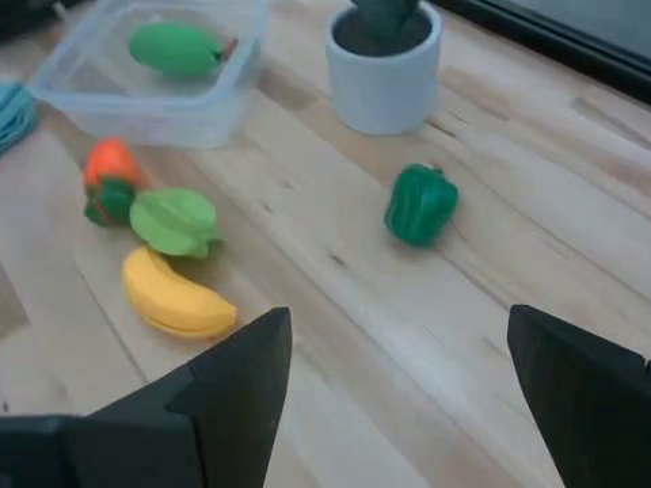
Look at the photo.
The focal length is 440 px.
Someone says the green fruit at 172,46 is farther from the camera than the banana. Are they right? Yes
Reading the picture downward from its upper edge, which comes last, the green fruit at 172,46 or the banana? The banana
